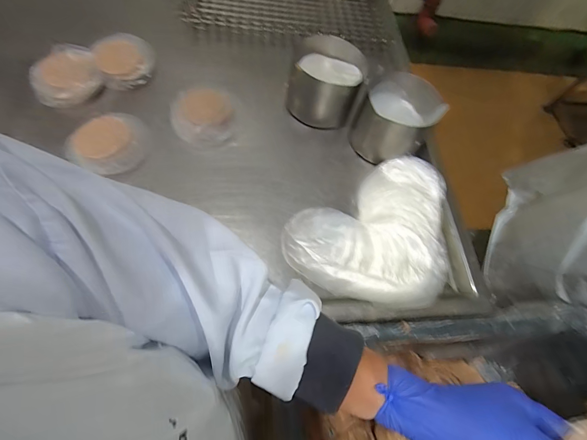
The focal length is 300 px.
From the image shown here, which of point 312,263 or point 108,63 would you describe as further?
point 108,63

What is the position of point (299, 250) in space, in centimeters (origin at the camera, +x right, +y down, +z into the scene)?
(1.0, 4.9, 48.7)

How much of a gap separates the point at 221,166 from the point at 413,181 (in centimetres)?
34.6

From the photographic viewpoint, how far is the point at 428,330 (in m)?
0.421

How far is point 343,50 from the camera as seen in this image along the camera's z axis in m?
0.598

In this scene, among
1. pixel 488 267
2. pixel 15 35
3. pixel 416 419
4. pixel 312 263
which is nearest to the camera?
pixel 416 419

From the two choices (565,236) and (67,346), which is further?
(565,236)

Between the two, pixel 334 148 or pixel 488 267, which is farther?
pixel 488 267

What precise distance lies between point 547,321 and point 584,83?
232.7cm

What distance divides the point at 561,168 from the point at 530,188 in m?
0.124

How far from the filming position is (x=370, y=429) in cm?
50.6

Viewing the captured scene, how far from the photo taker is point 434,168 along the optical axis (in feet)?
1.825

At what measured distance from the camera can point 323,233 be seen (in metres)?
0.504

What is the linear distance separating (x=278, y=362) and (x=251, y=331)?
3.5 cm

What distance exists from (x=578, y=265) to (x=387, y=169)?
46.8 cm

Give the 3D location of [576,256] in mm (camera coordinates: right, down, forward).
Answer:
(593, 75, 623)

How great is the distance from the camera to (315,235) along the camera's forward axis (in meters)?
0.504

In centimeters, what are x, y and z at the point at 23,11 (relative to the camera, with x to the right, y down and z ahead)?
(-92.2, -71.3, 101.5)

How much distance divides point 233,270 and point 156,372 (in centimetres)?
9.5

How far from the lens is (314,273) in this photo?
1.566ft

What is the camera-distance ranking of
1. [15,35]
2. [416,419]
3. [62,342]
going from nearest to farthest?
[62,342]
[416,419]
[15,35]

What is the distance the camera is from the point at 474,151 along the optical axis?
200.2cm

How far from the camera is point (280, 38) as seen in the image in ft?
2.296
